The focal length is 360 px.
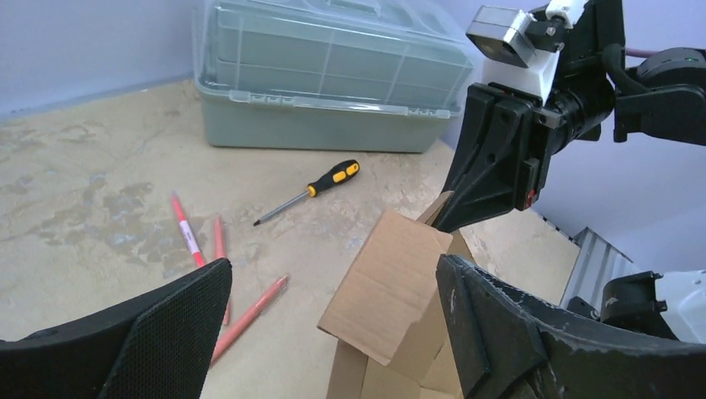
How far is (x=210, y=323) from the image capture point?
12.7 cm

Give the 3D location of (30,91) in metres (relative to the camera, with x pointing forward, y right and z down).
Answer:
(0.487, -0.451, -0.154)

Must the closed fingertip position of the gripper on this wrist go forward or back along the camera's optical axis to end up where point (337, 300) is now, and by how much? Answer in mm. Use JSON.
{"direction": "forward", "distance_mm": 67}

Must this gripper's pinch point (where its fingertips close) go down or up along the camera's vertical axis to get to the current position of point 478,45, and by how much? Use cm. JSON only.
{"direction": "up", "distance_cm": 14.3}

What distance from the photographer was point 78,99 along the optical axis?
20.50 inches

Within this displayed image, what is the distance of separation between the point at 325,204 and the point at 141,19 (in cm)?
39.7

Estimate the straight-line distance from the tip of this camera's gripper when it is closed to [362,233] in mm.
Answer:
373

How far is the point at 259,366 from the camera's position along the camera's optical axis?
1.191 feet

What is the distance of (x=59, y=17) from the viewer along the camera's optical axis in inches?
18.19

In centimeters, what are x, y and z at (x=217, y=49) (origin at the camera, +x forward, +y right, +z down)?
(42.0, -16.7, -18.2)

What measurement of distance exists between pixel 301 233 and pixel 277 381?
187mm

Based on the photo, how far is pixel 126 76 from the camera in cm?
57.0

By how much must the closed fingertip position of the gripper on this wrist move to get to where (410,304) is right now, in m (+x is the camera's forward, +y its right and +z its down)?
(0.056, 0.037, 0.034)

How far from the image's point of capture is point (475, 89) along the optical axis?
29.0 cm

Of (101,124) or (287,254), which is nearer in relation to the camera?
(287,254)

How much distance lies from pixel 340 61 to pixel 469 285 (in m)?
0.42

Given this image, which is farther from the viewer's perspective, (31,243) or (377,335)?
(31,243)

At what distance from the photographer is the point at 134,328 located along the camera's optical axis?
8.5 cm

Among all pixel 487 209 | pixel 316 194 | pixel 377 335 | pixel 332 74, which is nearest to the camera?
pixel 377 335

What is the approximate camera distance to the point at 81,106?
1.666ft

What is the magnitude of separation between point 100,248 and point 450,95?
20.76 inches

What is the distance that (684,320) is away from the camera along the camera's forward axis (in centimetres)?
35.2

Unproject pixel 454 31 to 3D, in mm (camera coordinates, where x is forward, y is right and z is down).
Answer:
(562, 151, -271)

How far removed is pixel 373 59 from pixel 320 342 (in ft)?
1.22

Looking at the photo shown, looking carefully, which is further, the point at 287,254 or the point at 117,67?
the point at 117,67

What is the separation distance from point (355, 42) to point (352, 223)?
0.813 feet

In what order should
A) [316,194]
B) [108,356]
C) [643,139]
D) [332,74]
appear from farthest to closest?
1. [643,139]
2. [316,194]
3. [332,74]
4. [108,356]
